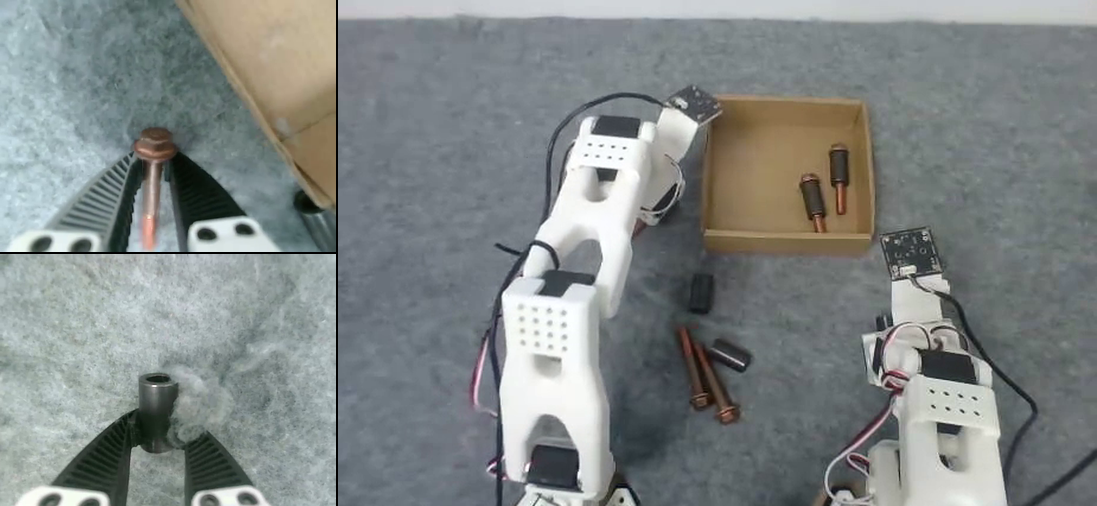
How much distance lies between the bolt near (154, 146) and the point at (52, 205), point to point (m)? 0.079 m
what is distance of the bolt near (154, 146) to the camera
(Unit: m) 0.112 m
Which is closest to the camera between the point at (62, 231) and the point at (14, 24)? the point at (62, 231)
Checking: how far is the point at (52, 205) from my camera right now (m)? 0.142 m
Which lies at the greater depth: the point at (166, 236) or the point at (69, 26)? the point at (166, 236)
What distance is the point at (304, 75) from the camera at (m)? 0.116 m
